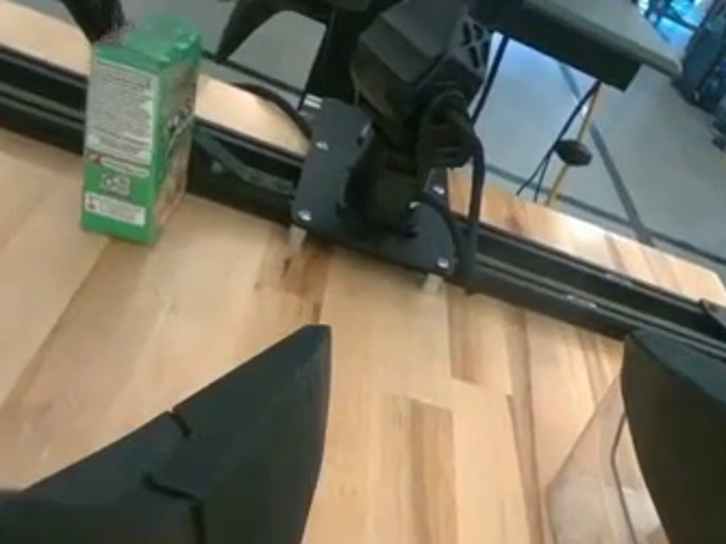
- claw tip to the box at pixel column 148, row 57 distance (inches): 13.0
